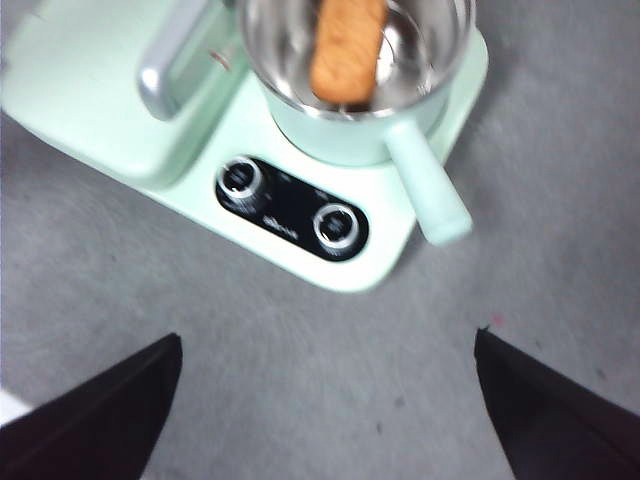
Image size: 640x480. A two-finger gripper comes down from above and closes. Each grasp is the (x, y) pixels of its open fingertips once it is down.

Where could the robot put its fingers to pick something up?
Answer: [[219, 158], [268, 213]]

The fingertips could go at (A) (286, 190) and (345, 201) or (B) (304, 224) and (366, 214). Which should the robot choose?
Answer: B

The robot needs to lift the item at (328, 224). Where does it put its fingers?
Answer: [[303, 236], [370, 224]]

